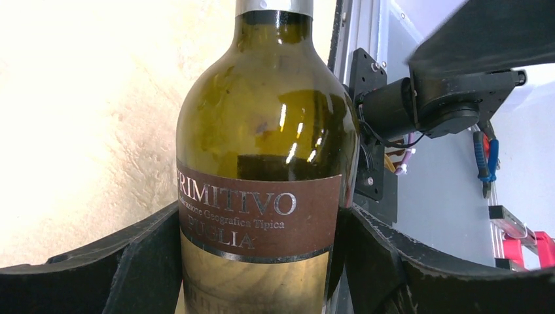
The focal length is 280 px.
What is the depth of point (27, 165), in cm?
14.5
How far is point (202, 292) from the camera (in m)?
0.10
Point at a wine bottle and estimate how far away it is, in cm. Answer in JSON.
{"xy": [266, 137], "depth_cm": 8.6}
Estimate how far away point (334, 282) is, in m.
0.12
